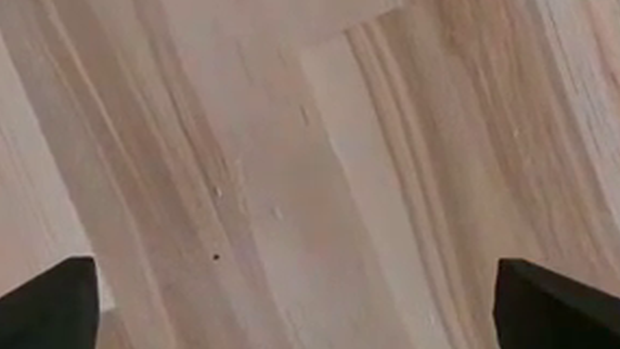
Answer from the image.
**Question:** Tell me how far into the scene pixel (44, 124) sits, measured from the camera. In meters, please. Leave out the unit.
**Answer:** 0.227

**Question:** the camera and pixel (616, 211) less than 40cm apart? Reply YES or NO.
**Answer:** YES

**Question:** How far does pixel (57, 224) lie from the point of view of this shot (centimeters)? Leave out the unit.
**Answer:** 23.0

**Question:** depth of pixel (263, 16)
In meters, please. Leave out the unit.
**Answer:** 0.228

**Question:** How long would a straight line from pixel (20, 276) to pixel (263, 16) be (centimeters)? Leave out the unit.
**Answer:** 12.0

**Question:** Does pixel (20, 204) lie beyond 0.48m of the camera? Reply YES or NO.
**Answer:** NO

